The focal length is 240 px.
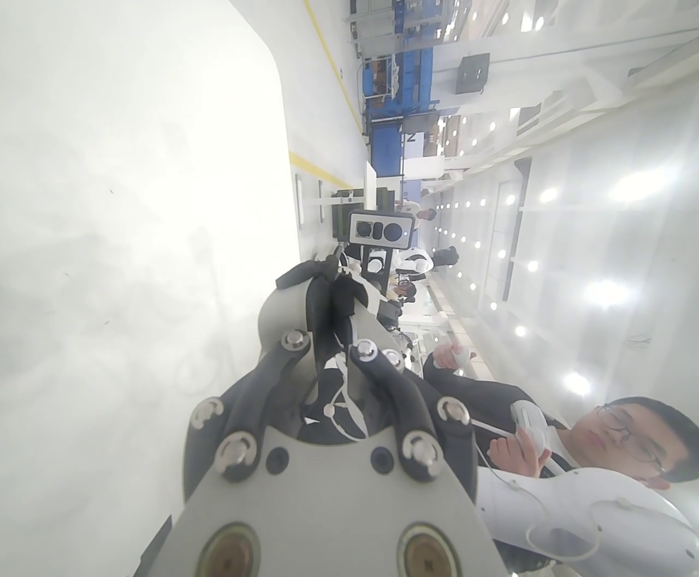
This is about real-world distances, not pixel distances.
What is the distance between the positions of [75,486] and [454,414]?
289mm

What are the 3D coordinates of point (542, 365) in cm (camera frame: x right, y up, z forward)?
(414.0, -158.4, 488.8)

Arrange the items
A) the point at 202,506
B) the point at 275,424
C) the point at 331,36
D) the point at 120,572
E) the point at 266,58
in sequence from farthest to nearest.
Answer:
the point at 331,36, the point at 266,58, the point at 120,572, the point at 275,424, the point at 202,506

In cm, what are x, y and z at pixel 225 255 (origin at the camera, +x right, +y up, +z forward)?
(-16.1, 4.6, 35.4)

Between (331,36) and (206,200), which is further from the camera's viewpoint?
(331,36)

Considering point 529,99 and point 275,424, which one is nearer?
point 275,424

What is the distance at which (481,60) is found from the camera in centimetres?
431.6

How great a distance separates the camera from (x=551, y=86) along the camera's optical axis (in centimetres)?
424.8

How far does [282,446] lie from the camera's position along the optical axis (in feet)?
0.206

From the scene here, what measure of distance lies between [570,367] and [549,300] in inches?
50.03

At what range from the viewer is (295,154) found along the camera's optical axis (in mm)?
2142

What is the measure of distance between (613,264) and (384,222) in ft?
18.764

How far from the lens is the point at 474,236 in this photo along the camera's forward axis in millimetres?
6526

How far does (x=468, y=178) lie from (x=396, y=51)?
336.3cm

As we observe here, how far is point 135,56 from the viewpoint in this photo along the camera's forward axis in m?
0.224

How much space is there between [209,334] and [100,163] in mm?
208

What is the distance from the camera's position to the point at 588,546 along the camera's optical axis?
31.3cm

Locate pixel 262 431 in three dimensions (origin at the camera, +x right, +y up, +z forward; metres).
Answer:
(-0.020, -0.039, 0.066)

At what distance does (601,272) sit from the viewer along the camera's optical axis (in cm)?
405.0

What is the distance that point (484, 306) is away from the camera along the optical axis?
20.762ft

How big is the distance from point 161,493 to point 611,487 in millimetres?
577

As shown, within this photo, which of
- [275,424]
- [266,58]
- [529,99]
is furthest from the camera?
[529,99]

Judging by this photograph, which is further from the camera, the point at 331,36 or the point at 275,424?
the point at 331,36
